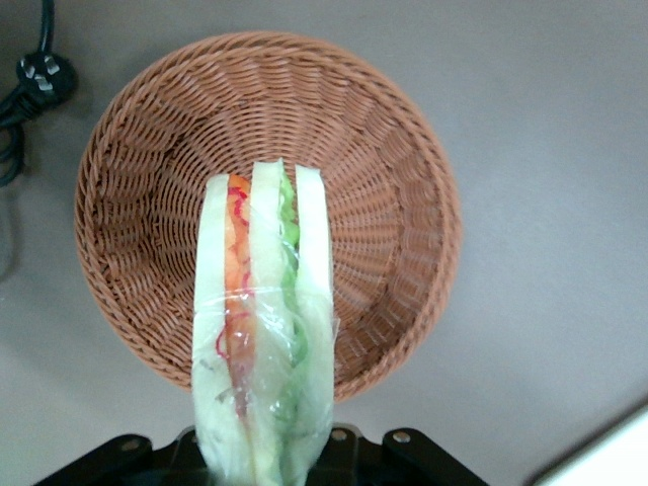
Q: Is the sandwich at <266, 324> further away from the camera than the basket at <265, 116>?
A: no
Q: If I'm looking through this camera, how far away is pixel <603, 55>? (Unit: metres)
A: about 0.312 m
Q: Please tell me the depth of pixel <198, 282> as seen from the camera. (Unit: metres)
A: about 0.137 m
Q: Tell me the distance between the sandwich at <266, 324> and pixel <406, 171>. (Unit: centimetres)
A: about 21.4 cm
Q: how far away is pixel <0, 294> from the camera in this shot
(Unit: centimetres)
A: about 37.0 cm
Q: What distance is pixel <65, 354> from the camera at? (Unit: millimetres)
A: about 384 mm
